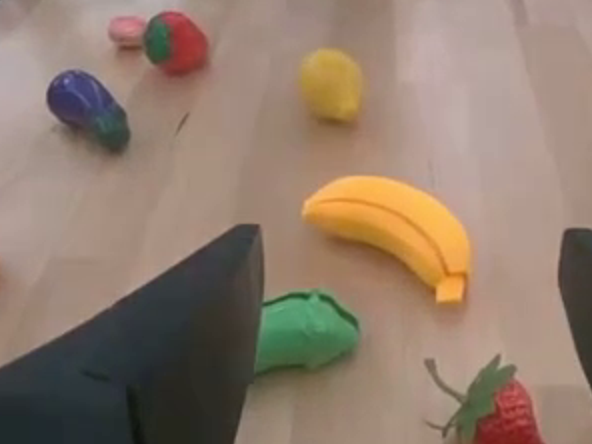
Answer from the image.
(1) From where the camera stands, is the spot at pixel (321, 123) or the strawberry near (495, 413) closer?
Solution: strawberry near (495, 413)
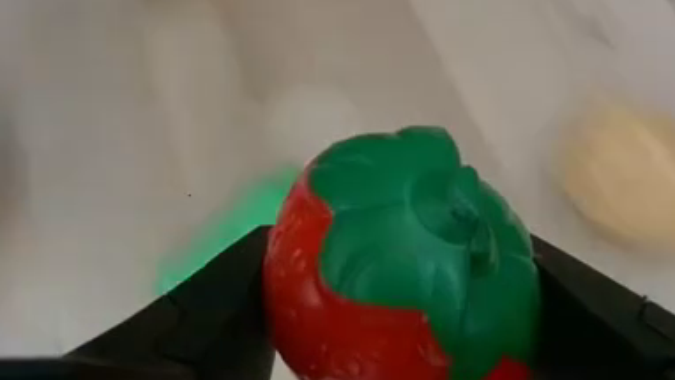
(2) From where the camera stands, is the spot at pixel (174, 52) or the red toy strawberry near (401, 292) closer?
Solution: red toy strawberry near (401, 292)
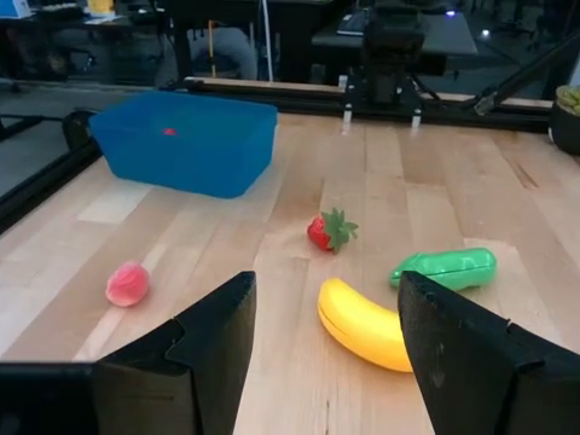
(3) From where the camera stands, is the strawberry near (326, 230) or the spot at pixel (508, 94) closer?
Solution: strawberry near (326, 230)
